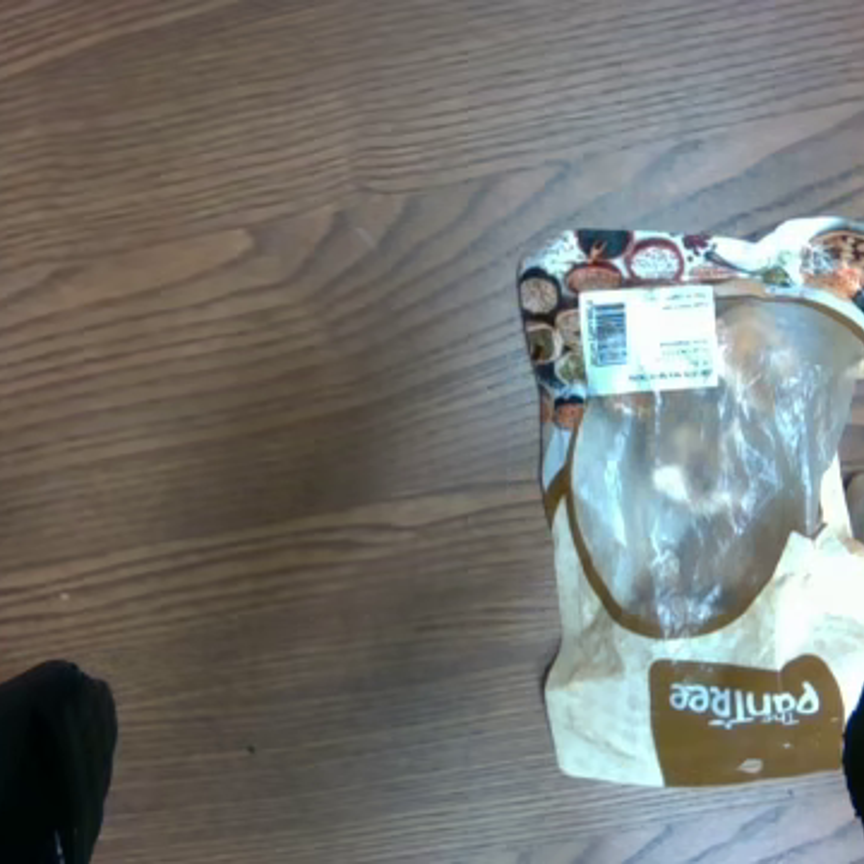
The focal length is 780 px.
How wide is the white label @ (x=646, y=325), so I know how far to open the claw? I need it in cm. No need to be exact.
5 cm
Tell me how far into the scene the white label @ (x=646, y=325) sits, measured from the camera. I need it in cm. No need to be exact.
29 cm
